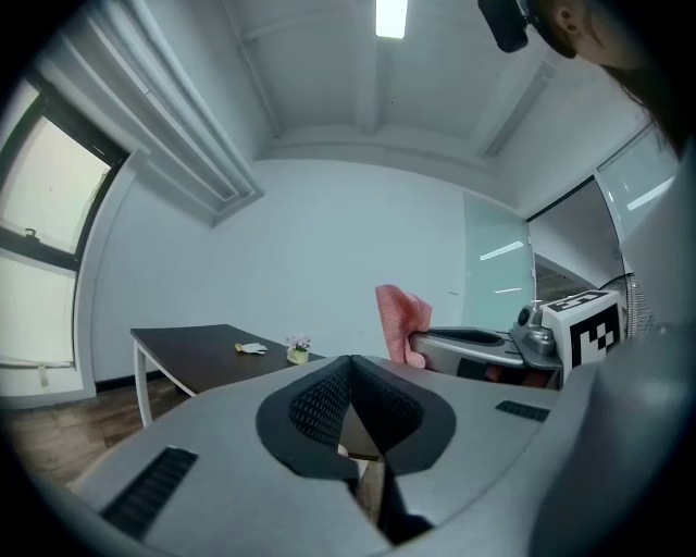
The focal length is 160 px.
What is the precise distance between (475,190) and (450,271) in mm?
1278

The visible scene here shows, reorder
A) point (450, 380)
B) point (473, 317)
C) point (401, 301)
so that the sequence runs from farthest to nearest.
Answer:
point (473, 317) > point (401, 301) > point (450, 380)

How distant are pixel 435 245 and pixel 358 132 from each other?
1938 mm

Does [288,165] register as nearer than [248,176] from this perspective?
No

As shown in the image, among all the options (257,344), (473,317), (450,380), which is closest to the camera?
(450,380)

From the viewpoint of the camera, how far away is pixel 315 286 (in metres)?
1.310

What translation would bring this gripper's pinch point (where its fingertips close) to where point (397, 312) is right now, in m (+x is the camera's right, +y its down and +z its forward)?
(0.036, -0.021, 0.038)

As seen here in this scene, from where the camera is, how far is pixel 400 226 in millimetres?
1394

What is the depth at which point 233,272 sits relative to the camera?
4.486 ft

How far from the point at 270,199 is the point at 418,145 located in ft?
6.668

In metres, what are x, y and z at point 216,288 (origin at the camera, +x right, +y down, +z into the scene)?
(-1.293, 0.101, 1.342)

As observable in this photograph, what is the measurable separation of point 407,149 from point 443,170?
0.539 m

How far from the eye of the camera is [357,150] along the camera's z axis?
1774mm

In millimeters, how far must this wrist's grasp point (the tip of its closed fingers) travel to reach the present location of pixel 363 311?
1171

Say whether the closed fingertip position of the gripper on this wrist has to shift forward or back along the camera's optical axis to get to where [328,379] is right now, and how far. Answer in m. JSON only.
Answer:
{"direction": "back", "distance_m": 0.028}

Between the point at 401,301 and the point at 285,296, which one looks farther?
the point at 285,296

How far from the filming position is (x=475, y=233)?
1.378 meters

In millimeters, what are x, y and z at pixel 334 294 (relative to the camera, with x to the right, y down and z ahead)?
(-126, 126, 1294)

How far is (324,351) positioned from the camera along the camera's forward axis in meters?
1.207

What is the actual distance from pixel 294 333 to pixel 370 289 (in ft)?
2.302

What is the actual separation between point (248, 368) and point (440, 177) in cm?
249.8

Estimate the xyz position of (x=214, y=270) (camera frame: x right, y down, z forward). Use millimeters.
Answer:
(-1360, -81, 1381)

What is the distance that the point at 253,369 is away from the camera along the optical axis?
2.224ft

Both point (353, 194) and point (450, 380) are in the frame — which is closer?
point (450, 380)

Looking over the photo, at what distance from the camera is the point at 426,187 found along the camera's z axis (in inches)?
58.17

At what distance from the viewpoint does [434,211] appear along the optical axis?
4.653ft

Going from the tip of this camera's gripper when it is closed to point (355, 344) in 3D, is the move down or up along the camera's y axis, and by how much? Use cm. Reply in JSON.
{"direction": "down", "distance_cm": 45.3}
